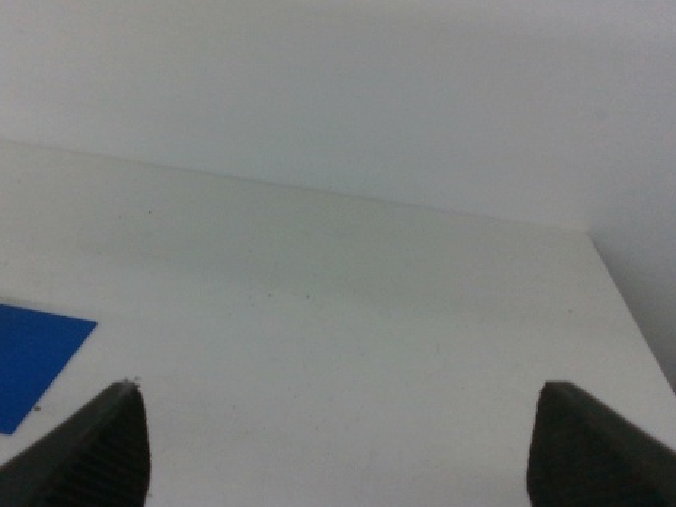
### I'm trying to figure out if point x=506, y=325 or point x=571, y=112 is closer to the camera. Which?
Point x=506, y=325.

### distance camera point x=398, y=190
Estimated at 63.5 centimeters.

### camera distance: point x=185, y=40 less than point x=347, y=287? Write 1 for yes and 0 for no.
0

